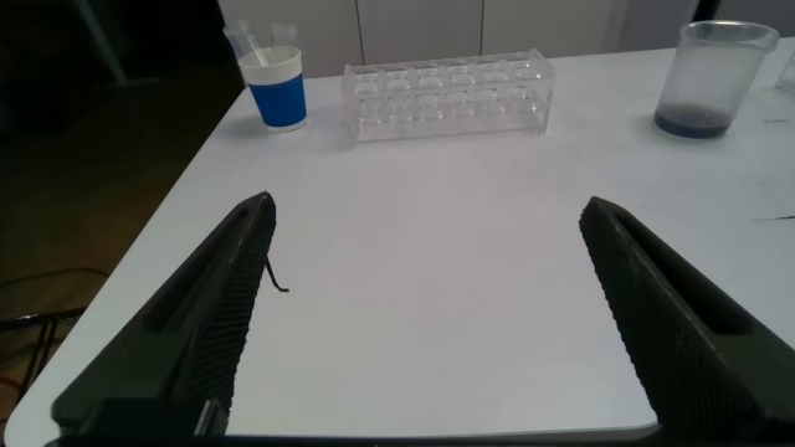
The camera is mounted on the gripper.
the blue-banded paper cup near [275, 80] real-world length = 11cm
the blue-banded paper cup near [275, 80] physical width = 7cm
